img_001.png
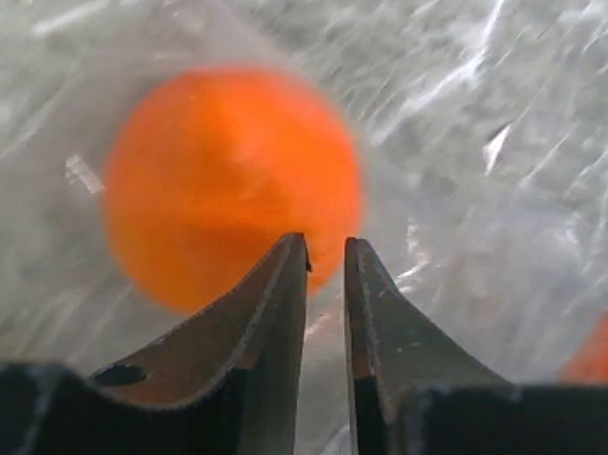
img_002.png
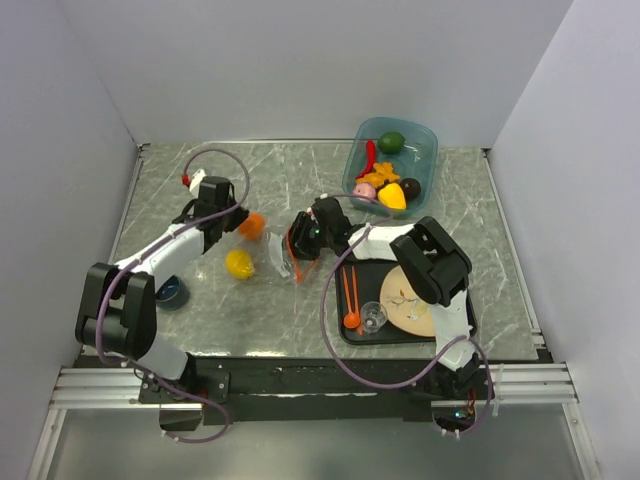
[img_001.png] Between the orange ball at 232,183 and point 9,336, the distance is 3.6 in.
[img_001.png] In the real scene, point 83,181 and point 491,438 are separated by 8.3 in, point to point.
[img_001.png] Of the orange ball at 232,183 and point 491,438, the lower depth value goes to point 491,438.
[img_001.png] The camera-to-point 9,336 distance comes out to 8.9 in.
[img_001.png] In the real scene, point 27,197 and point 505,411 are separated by 8.3 in, point to point.
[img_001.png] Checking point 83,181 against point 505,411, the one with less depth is point 505,411.
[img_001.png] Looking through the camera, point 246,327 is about 3.8 in away.
